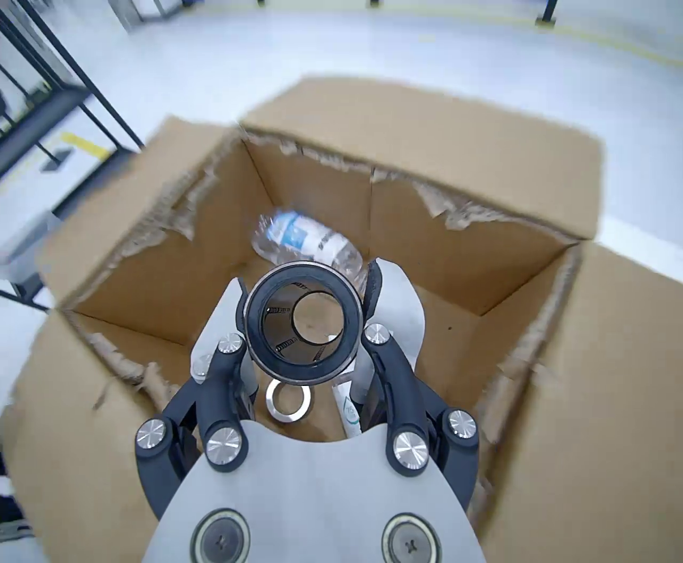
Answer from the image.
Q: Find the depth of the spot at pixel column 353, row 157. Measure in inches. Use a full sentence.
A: The distance from the camera to the spot at pixel column 353, row 157 is 8 inches.
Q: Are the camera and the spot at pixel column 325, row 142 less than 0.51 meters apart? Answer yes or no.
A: yes
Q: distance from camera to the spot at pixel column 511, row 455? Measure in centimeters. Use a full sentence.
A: In camera coordinates, the spot at pixel column 511, row 455 has a depth of 11 centimeters.
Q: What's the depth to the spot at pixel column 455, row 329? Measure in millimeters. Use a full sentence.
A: The spot at pixel column 455, row 329 lies at roughly 283 millimeters from the camera.
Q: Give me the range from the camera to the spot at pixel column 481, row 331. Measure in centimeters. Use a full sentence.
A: The camera is separated from the spot at pixel column 481, row 331 by 25 centimeters.
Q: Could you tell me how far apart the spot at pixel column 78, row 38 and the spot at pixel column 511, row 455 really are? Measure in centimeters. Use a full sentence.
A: In the real scene, the spot at pixel column 78, row 38 and the spot at pixel column 511, row 455 are separated by 511 centimeters, point to point.
